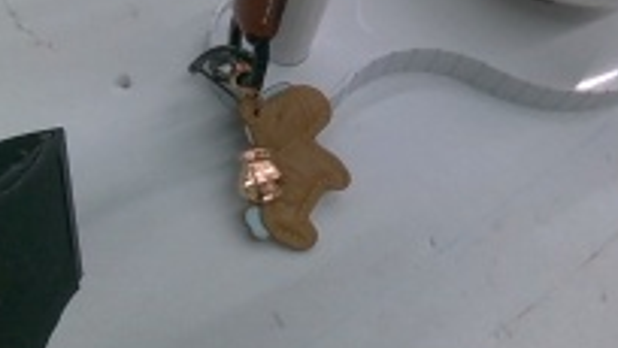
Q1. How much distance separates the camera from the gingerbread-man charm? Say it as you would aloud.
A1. twenty-three centimetres

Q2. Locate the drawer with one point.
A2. no drawer visible

